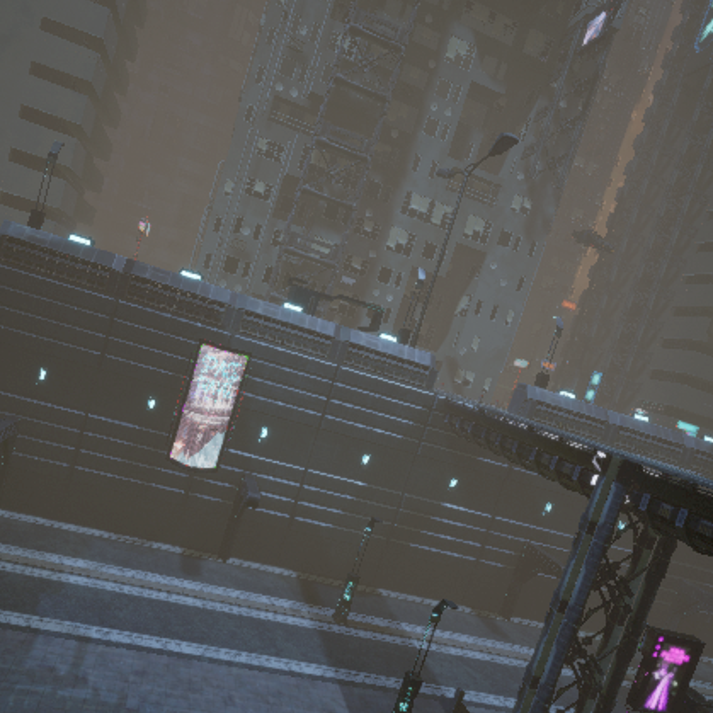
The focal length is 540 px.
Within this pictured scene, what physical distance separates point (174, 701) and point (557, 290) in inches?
2862

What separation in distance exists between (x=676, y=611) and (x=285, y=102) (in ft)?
147

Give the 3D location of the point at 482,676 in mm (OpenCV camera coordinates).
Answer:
(5840, 15187, 25608)

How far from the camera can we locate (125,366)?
87.0ft

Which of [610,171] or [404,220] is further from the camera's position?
[610,171]

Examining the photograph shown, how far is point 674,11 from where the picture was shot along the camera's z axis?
261 feet

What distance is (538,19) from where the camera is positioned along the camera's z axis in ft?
154

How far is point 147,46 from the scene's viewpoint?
6782 centimetres

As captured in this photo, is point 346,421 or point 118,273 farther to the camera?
point 346,421

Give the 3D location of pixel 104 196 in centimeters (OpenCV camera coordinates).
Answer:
(-3108, -1948, 6505)

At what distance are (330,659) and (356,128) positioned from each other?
3712cm

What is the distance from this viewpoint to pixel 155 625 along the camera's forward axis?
20.4 metres

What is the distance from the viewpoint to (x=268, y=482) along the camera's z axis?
29.2 m

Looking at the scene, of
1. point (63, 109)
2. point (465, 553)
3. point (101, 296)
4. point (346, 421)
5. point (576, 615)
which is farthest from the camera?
point (63, 109)

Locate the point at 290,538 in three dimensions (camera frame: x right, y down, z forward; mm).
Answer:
(-3856, 10390, 30010)

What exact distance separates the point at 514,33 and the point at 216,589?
46.6 meters

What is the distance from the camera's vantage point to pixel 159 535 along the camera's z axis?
2786 cm

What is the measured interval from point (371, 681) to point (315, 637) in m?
3.21

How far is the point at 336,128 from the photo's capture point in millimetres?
40498

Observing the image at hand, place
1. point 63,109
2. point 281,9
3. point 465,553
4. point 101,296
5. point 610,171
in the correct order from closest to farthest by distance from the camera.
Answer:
point 101,296 → point 465,553 → point 63,109 → point 281,9 → point 610,171

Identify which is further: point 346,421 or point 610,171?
point 610,171

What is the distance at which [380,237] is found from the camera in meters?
44.7

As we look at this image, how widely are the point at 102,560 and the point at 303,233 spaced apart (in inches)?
1102
